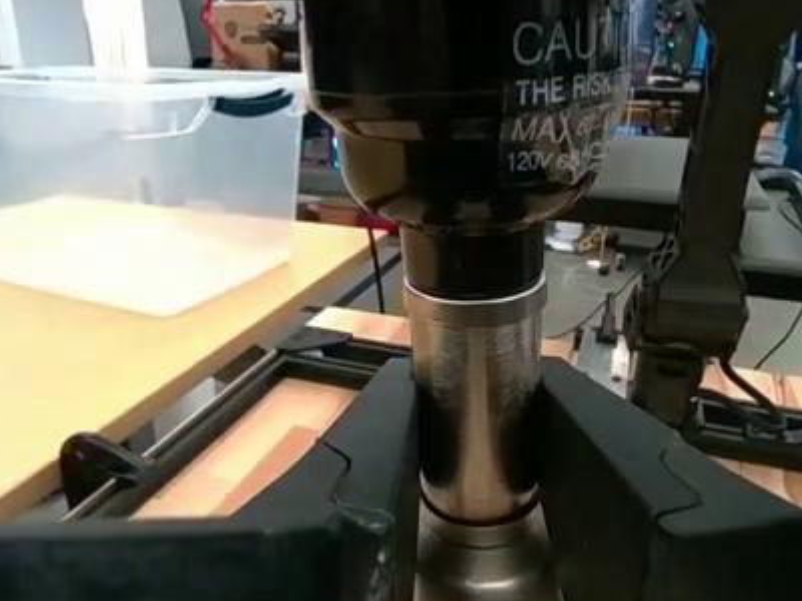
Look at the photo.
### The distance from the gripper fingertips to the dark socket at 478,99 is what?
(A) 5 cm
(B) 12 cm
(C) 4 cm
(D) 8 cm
(A) 5 cm

